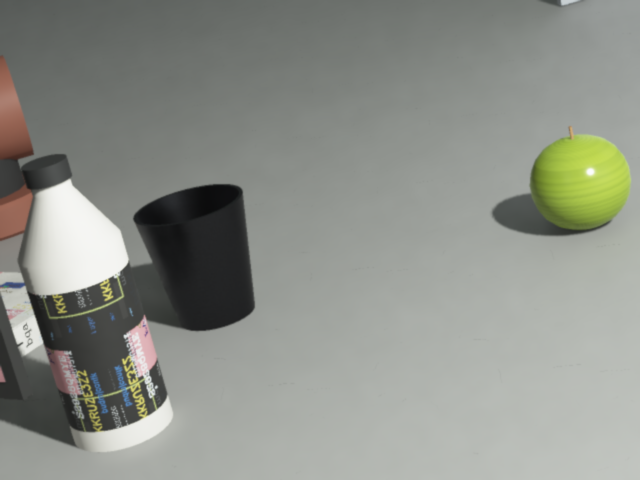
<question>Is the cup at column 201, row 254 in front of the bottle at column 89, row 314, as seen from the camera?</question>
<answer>No.</answer>
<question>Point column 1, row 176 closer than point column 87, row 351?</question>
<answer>No.</answer>
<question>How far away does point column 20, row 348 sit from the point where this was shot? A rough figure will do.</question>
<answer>~46 in.</answer>
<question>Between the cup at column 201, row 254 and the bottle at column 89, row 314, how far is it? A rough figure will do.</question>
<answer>~7 in.</answer>
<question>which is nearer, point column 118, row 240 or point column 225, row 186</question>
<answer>Point column 118, row 240.</answer>
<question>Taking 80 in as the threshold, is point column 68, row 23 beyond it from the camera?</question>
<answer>Yes.</answer>
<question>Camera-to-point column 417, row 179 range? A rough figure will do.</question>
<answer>~54 in.</answer>
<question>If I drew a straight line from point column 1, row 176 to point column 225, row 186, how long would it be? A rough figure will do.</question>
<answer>~17 in.</answer>
